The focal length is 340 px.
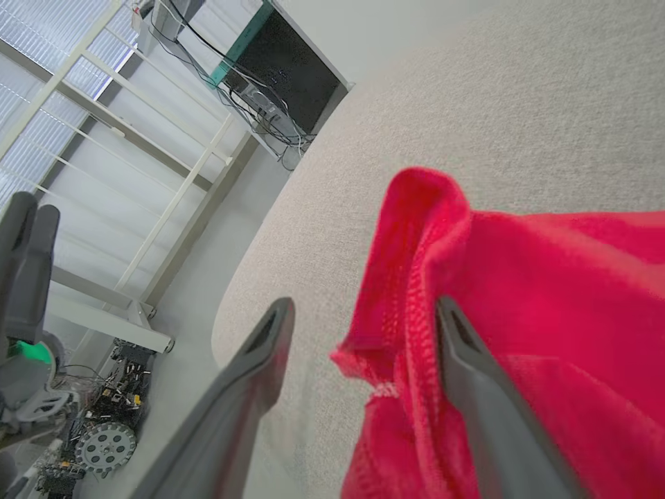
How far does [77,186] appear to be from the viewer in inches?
91.23

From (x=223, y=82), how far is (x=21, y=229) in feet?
4.830

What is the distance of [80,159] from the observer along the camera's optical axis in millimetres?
2286

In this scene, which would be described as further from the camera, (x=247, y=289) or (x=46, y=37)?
(x=46, y=37)

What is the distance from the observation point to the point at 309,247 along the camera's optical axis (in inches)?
13.89

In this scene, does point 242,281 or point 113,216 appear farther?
point 113,216

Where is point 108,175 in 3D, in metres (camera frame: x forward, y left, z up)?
(2.382, 1.506, 0.497)

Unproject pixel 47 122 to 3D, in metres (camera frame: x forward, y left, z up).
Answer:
(2.122, 1.722, 0.769)

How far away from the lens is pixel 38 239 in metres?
0.199

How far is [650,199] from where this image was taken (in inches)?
5.41

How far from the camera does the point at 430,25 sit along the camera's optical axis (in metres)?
0.659

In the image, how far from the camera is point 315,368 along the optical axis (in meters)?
0.245

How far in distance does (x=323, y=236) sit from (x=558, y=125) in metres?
0.214

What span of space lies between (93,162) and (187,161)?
0.579 meters

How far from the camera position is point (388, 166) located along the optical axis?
1.063 feet

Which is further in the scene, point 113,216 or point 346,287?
point 113,216

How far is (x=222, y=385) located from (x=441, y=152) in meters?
0.253

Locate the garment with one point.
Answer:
[414,277]
